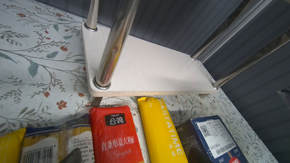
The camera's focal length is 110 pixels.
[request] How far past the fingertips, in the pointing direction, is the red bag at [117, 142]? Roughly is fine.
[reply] 7 centimetres
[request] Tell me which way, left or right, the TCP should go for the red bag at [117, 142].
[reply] left
